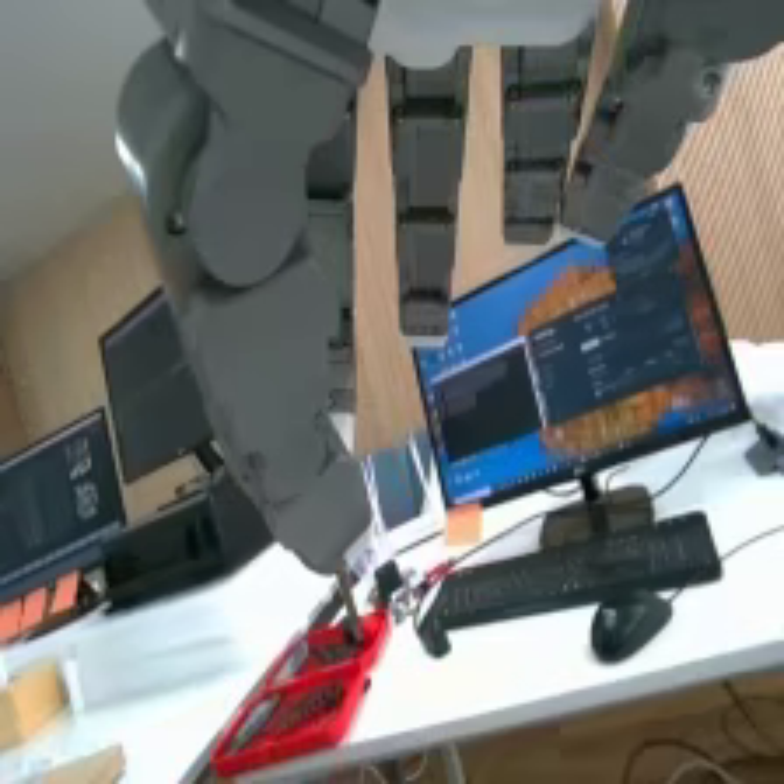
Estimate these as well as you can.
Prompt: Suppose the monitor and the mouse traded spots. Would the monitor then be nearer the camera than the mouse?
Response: yes

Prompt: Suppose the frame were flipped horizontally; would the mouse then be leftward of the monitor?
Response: yes

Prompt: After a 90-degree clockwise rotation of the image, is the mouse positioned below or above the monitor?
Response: below

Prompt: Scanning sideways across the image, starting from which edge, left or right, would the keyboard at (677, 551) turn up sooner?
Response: right

